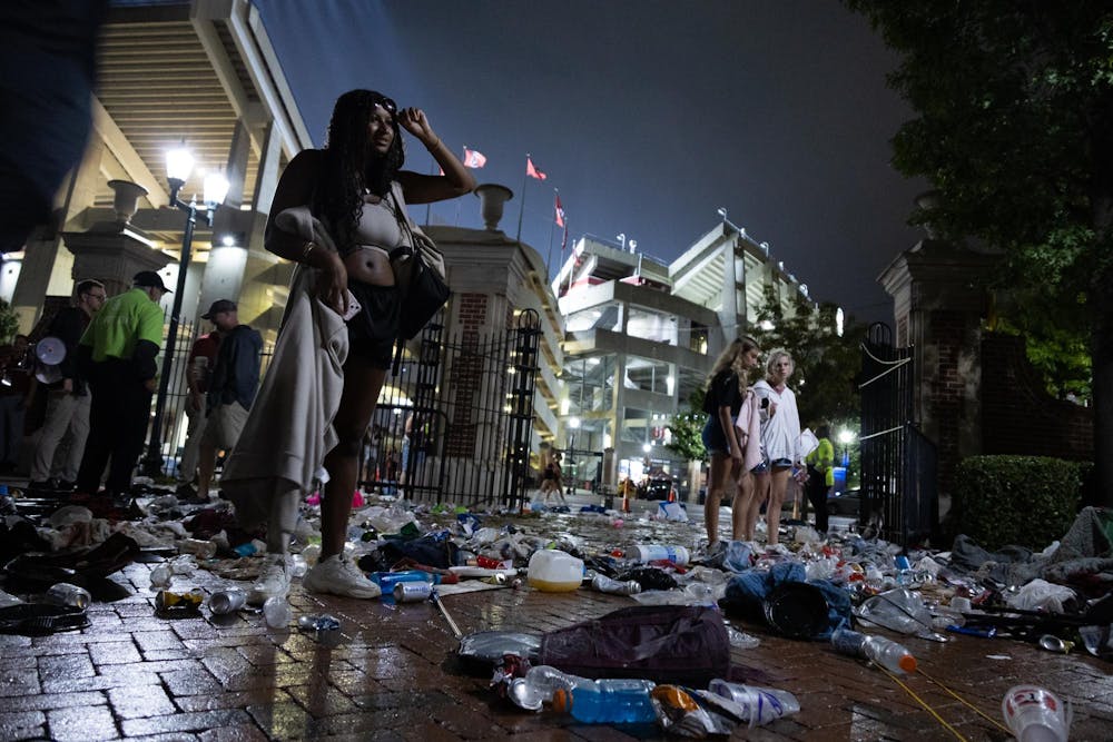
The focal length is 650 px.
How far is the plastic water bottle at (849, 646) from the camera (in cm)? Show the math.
Edges: (830, 639), (863, 646)
True size ≈ 14.1 cm
Size in the image = √((863 - 830)² + (646 - 639)²) = 34 px
Distance = focal length · true size / size in the image = 650 · 14.1 / 34 = 269.6 cm
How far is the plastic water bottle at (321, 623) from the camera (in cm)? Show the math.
Edges: (297, 623), (340, 623)
True size ≈ 15.9 cm
Size in the image = 340 - 297 = 43 px
Distance = focal length · true size / size in the image = 650 · 15.9 / 43 = 240.3 cm
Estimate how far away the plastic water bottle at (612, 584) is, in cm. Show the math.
Edges: (589, 580), (641, 591)
True size ≈ 31.4 cm
Size in the image = √((641 - 589)² + (591 - 580)²) = 53 px
Distance = focal length · true size / size in the image = 650 · 31.4 / 53 = 385.1 cm
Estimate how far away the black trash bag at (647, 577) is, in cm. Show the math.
Edges: (618, 579), (674, 578)
True size ≈ 34.5 cm
Size in the image = √((674 - 618)² + (579 - 578)²) = 56 px
Distance = focal length · true size / size in the image = 650 · 34.5 / 56 = 400.4 cm
